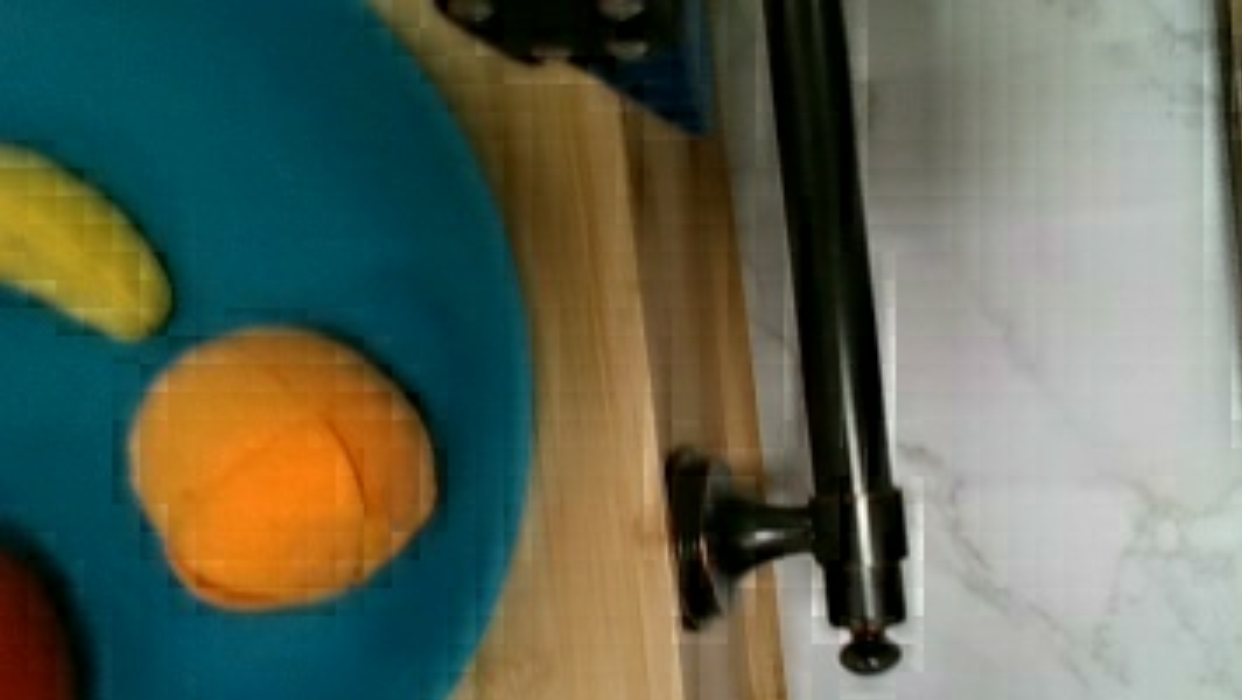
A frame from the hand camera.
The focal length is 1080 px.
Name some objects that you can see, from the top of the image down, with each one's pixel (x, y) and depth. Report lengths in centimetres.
1. yellow banana: [64, 243], 24.9 cm
2. orange fruit: [274, 467], 20.7 cm

